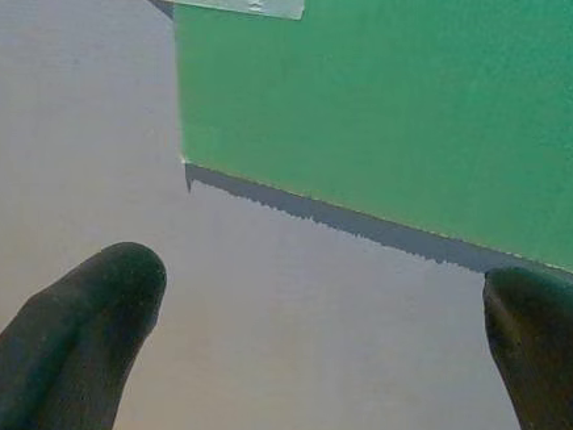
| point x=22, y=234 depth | 46 cm |
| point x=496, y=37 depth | 23 cm |
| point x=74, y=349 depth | 7 cm |
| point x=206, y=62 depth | 29 cm |
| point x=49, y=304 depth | 7 cm |
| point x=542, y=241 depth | 27 cm |
